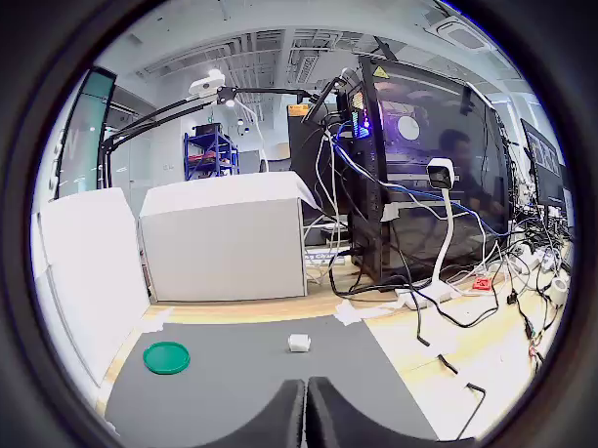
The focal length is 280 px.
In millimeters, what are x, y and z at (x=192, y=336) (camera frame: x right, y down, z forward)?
(-176, 183, 387)

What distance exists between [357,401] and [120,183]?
4.006 metres

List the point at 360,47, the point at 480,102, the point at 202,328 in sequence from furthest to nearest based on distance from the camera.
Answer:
the point at 360,47
the point at 480,102
the point at 202,328

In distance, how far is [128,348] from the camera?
30.9 centimetres

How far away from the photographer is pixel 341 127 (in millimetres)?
584

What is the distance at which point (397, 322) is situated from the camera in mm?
390

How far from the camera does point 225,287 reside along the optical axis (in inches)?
20.60

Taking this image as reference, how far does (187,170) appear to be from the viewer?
407.8cm

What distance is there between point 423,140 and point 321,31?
3463mm

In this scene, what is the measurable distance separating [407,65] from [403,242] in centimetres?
39.0

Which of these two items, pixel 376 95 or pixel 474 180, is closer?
pixel 376 95

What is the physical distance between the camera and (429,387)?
21.6 centimetres

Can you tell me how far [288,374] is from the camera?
0.296 m

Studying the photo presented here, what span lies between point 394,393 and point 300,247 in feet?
1.117

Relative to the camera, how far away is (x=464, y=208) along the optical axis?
1.608 feet

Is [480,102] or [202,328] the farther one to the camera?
[480,102]

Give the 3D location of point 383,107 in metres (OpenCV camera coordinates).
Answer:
(0.157, -0.221, 0.449)
